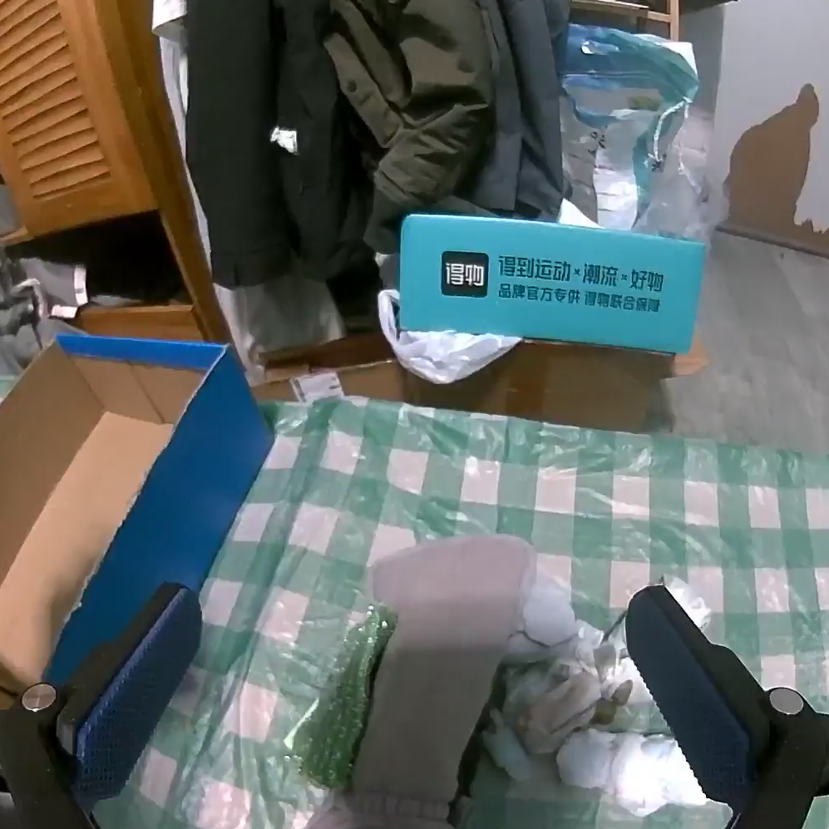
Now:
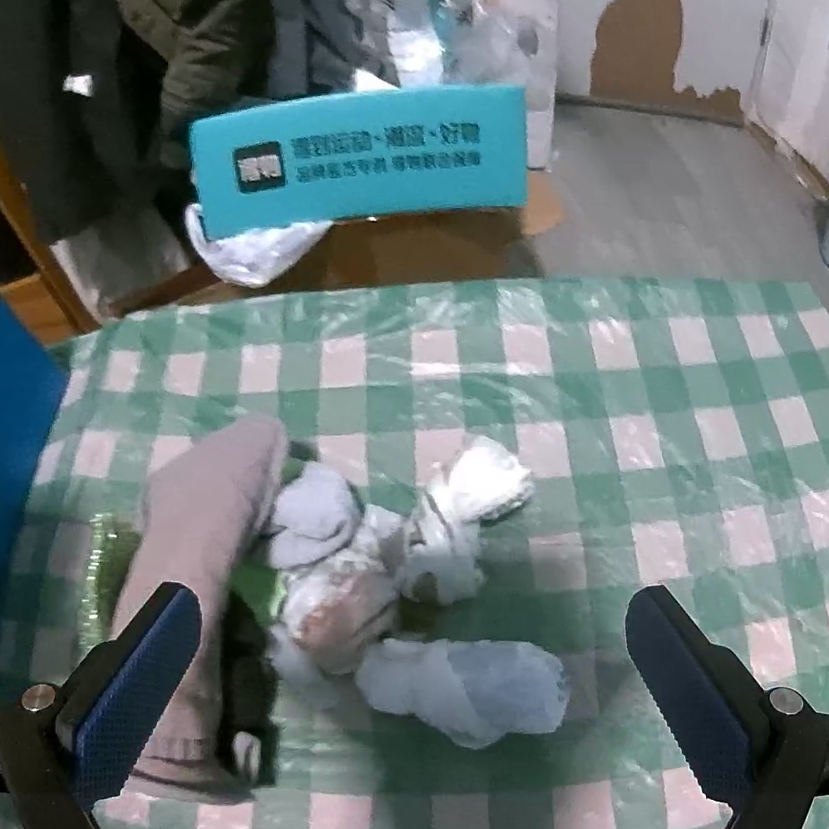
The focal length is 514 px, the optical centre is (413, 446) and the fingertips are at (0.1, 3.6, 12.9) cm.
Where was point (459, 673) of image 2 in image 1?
[648, 760]
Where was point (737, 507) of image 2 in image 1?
out of view
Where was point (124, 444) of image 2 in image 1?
[345, 525]
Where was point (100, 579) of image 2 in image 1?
[375, 663]
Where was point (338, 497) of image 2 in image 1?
[571, 614]
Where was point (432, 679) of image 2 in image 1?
[626, 763]
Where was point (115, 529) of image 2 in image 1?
[385, 618]
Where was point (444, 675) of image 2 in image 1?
[636, 760]
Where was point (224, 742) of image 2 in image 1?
[451, 805]
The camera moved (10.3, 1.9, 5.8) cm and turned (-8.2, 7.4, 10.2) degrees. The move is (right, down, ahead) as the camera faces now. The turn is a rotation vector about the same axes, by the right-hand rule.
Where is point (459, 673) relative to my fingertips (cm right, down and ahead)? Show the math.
In image 1: (648, 760)
Lens distortion: too large to triangulate
Estimated depth ~ 19.7 cm
Right of the camera ~ 1.9 cm
Down from the camera ~ 9.4 cm
Offset = (right, down, depth) - fingertips = (1.9, 9.4, 19.7) - (0.1, 3.6, 12.9) = (1.8, 5.8, 6.8) cm
Would the fingertips close on that exact spot? no
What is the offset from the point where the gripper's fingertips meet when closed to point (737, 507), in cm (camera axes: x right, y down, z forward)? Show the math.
In image 1: out of view, so can't triangulate
Estimated depth ~ 26.1 cm
Right of the camera ~ 19.3 cm
Down from the camera ~ 3.6 cm
Offset = (right, down, depth) - fingertips = (19.3, 3.6, 26.1) - (0.1, 3.6, 12.9) = (19.2, 0.0, 13.2) cm
Would the fingertips close on that exact spot? no
